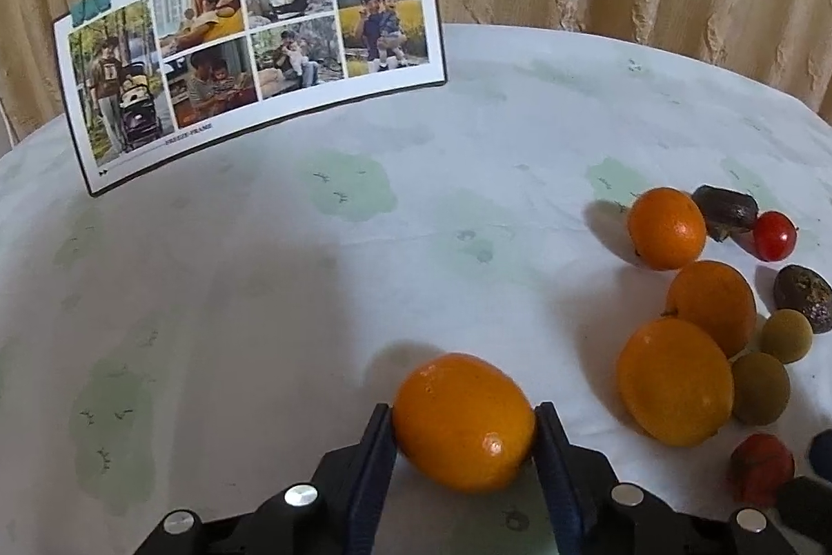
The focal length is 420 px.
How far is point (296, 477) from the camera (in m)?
0.12
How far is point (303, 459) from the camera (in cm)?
12.1
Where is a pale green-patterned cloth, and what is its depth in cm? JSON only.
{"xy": [179, 337], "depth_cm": 14.6}
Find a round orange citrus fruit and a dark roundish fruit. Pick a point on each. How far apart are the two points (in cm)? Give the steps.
Round orange citrus fruit: pixel (462, 422), depth ≈ 10.2 cm
Dark roundish fruit: pixel (804, 290), depth ≈ 15.8 cm
Offset across the image ≈ 17.1 cm
Depth offset = 15.8 - 10.2 = 5.6 cm
Distance = √(offset across the image² + depth offset²) = √(17.1² + 5.6²) = 18.0 cm
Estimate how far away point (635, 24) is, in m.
0.52
